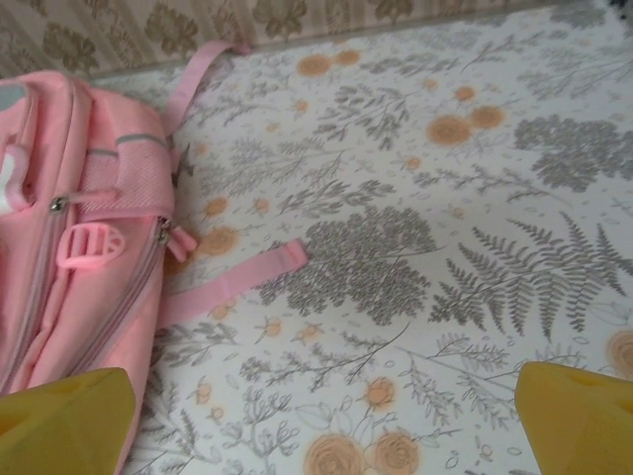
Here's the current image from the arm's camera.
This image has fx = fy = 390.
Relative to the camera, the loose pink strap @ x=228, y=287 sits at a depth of 324 mm.
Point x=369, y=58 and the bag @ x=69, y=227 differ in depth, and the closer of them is the bag @ x=69, y=227.
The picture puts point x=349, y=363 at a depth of 280 mm.
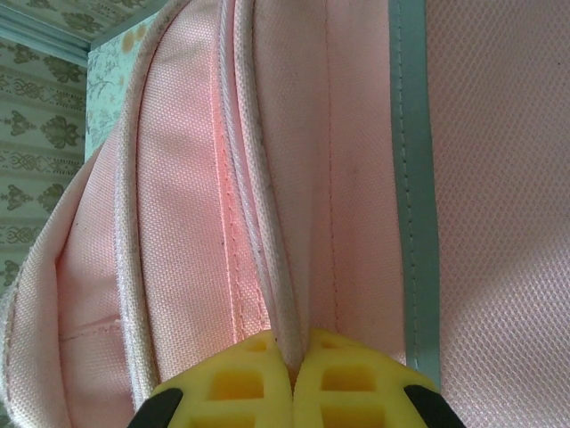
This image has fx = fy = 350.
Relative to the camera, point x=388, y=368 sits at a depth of 68 mm.
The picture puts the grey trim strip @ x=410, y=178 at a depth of 95 mm.
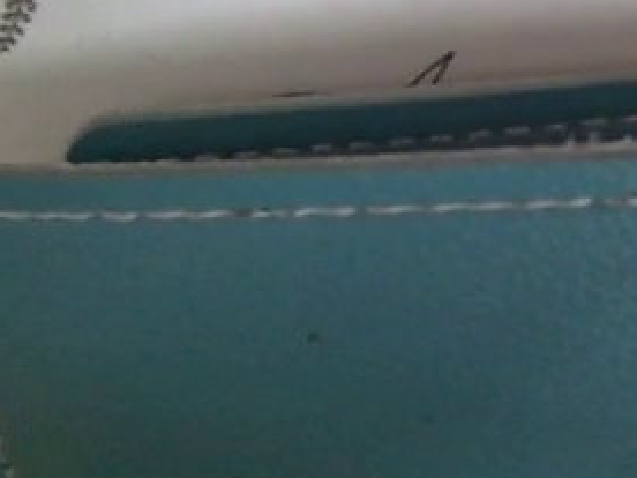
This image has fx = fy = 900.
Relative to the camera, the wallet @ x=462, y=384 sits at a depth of 62 mm.
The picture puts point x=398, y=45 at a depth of 73 mm.
